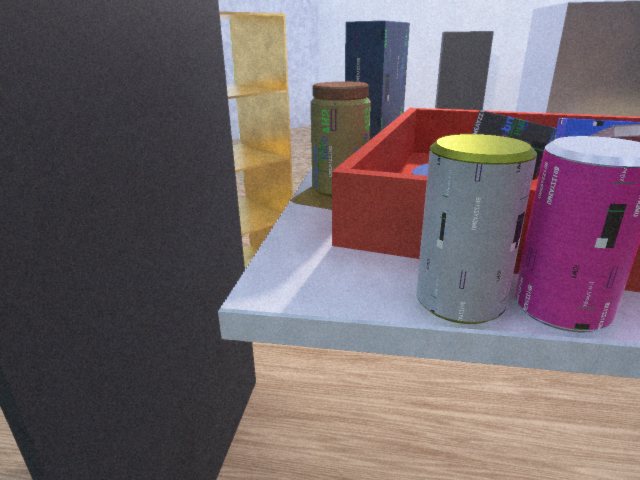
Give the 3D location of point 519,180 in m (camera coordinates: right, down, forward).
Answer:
(0.121, -0.036, 0.263)

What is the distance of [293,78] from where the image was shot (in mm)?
4267

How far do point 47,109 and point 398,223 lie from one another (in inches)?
13.86

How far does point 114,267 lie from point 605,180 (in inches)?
20.11

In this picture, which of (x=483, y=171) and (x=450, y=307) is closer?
(x=483, y=171)

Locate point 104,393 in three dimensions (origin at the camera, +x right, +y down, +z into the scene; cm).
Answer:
(-26.3, 18.7, 53.0)

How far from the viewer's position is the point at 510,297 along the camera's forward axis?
1.112 feet

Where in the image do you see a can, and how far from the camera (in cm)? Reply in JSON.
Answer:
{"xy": [581, 233], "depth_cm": 26.8}

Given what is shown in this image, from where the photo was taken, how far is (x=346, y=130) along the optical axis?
0.511m

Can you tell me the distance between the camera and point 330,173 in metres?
0.535

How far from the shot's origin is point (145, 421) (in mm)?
628

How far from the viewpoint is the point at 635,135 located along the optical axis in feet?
1.240

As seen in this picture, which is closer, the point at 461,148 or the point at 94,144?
the point at 461,148

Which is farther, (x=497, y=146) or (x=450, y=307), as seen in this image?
(x=450, y=307)

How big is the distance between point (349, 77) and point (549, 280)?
0.482 meters

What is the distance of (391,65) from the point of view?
67.9cm

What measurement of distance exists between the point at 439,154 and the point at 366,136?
268 millimetres

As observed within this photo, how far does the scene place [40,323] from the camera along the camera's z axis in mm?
424
